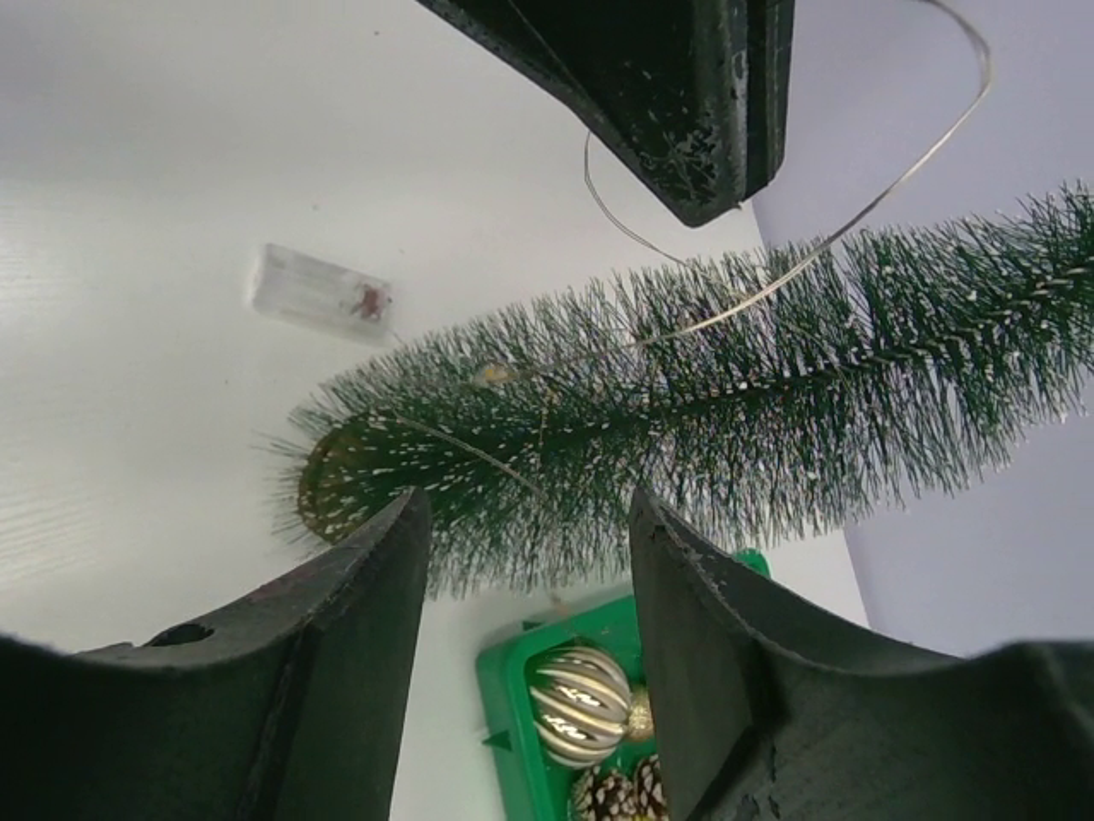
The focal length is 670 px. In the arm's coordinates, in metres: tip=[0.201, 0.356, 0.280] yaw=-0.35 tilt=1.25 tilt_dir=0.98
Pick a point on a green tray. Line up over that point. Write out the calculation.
Green tray: pixel (534, 782)
Spot straight below the gripper: (232, 572)
Offset right in the picture: about 0.154 m
Offset up in the picture: about -0.108 m
Picture right, in the arm's axes = (cos(yaw), sin(yaw)) = (cos(-0.35), sin(-0.35)) = (0.939, -0.343)
Picture up, in the arm's axes = (-sin(yaw), cos(yaw)) = (0.343, 0.939)
Move = offset right * picture right + offset up * picture up = 0.154 * (0.939, -0.343) + (-0.108) * (0.343, 0.939) = (0.108, -0.154) m
Goal = tip + move = (0.201, 0.356) + (0.108, -0.154) = (0.309, 0.202) m
Distance to move = sqrt(0.108^2 + (-0.154)^2) = 0.188 m
Lined up before the move (within 0.02 m)? 0.188 >= 0.02, so no
